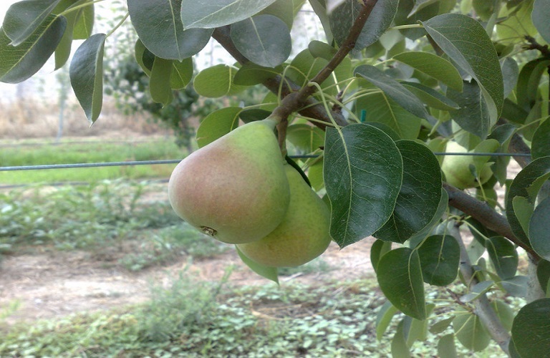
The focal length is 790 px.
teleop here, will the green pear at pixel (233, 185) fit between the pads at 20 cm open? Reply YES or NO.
YES
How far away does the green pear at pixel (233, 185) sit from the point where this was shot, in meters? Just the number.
0.487
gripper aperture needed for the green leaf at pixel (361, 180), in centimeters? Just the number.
4.6
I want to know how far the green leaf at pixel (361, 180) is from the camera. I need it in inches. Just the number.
19.3
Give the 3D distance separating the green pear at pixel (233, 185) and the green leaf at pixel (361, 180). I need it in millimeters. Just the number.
79
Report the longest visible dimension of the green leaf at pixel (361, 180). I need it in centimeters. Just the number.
7.2
